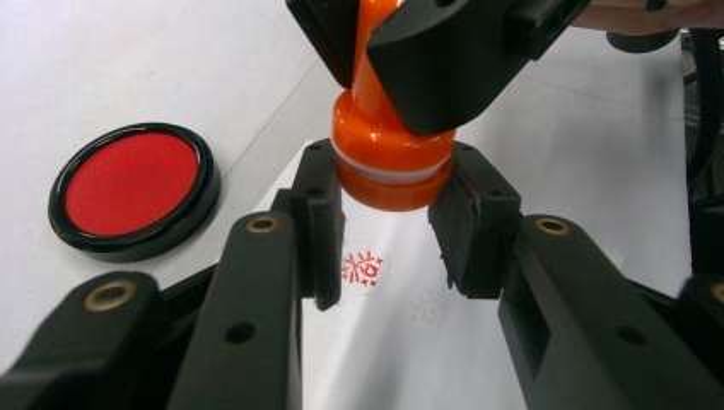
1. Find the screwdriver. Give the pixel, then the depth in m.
no screwdriver visible
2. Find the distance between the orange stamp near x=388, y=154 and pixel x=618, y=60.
about 0.219 metres
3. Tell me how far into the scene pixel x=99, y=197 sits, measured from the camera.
about 0.155 metres
